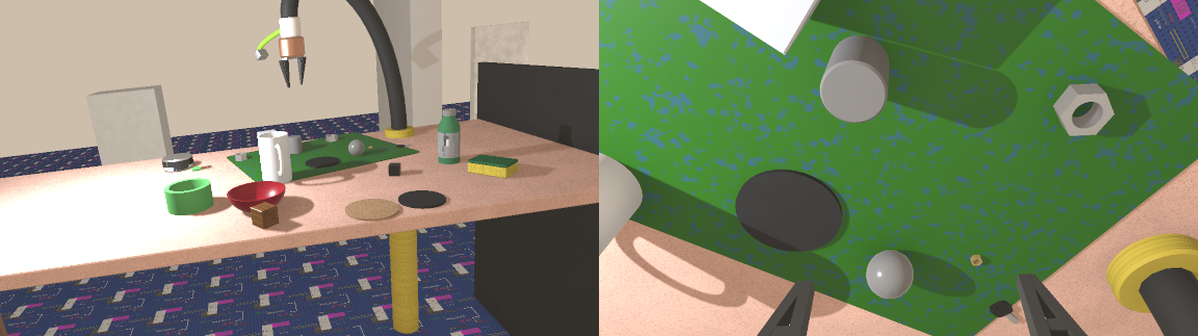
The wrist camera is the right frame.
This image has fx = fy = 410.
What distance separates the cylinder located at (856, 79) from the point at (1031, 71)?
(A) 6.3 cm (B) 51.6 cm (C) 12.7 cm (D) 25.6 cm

(C)

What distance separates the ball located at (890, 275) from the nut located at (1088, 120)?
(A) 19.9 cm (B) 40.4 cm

(A)

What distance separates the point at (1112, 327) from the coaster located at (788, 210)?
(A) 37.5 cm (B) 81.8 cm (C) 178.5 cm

(A)

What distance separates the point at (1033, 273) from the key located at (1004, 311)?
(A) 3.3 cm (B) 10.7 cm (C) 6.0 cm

(C)

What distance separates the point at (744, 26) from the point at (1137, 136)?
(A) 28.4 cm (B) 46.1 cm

(A)

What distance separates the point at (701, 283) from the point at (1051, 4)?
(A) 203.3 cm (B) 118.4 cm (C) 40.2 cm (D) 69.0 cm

(C)

